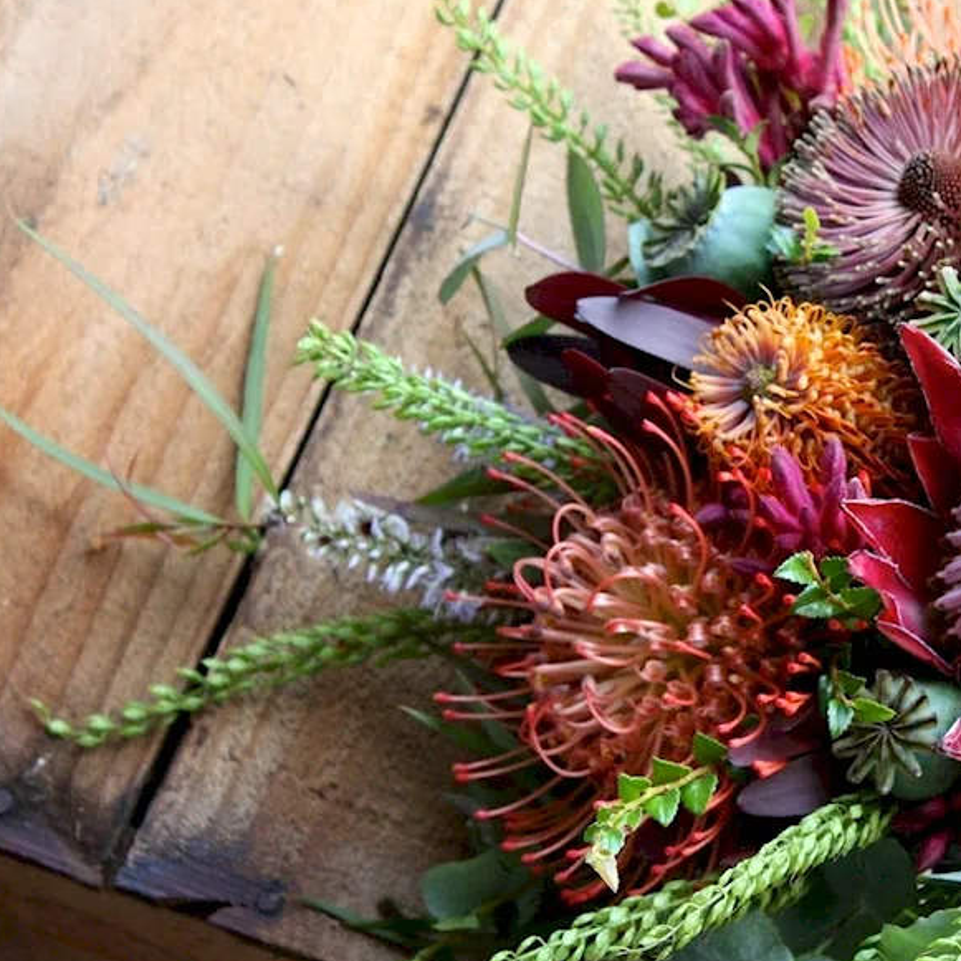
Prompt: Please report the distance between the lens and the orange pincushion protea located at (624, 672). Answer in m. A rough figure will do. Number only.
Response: 0.59

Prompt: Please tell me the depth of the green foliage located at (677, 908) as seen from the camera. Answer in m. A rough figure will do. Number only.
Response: 0.55

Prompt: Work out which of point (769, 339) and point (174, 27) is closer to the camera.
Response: point (769, 339)

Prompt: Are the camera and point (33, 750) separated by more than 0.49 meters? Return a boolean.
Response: True

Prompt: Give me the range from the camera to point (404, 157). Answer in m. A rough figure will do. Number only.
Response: 0.75

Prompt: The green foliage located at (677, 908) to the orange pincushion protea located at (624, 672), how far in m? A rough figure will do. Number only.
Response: 0.07

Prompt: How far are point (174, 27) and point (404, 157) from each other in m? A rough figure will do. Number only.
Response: 0.08

